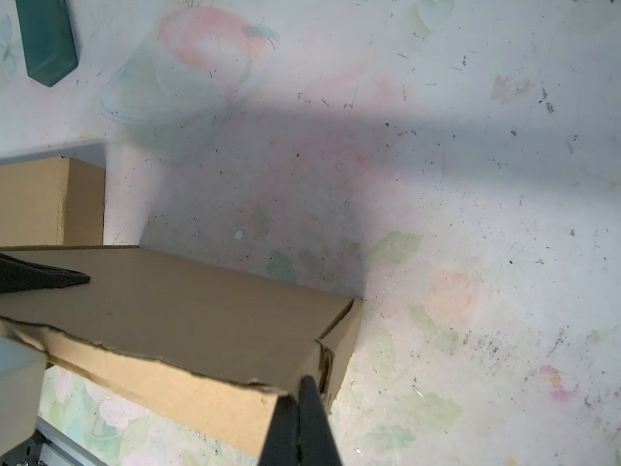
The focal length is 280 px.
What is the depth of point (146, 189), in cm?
37.0
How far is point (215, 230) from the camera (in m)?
0.33
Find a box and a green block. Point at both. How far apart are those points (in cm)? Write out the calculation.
Box: pixel (38, 201), depth ≈ 35.2 cm
Green block: pixel (50, 49), depth ≈ 40.6 cm
Offset in the image plane ≈ 21.1 cm
Depth offset = 40.6 − 35.2 = 5.4 cm
Straight-line distance = √(offset in the image plane² + depth offset²) = √(21.1² + 5.4²) = 21.8 cm
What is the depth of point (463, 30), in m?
0.27
